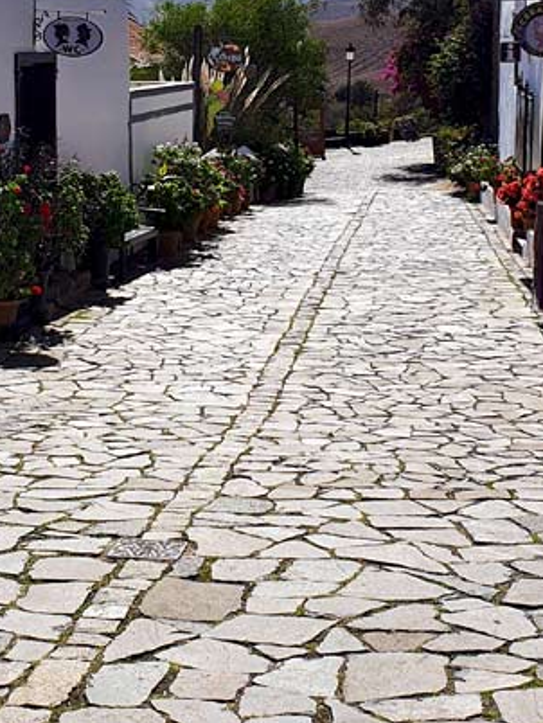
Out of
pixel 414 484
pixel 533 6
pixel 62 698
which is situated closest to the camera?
pixel 62 698

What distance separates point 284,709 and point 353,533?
6.19 ft

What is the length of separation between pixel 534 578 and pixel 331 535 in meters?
0.97

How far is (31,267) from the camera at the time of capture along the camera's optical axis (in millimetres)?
11698

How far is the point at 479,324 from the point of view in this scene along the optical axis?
40.6ft

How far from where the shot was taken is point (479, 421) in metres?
8.76

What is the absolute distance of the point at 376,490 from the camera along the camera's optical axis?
280 inches

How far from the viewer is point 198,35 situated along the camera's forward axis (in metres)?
24.0

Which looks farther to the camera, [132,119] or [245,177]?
[245,177]

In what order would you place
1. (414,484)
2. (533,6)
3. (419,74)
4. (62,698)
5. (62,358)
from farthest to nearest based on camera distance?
(419,74), (533,6), (62,358), (414,484), (62,698)

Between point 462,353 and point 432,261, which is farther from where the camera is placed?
point 432,261

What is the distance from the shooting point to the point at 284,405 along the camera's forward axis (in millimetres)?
9157

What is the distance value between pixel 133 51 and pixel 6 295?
25.1m

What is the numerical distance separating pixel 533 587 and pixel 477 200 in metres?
19.6

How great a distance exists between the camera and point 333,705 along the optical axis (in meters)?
4.53

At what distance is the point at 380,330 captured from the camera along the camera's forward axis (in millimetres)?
12057

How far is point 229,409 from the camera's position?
9.04 meters

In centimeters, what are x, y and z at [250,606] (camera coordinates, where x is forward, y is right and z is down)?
(540, -8, 91)

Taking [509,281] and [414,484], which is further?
[509,281]

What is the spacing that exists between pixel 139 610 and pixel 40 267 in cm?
767

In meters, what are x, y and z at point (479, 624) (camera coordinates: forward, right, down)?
(5.21, 0.74, 0.94)

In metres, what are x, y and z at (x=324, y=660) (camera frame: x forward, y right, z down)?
(4.89, 0.18, 1.00)

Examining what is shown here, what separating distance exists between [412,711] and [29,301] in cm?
861
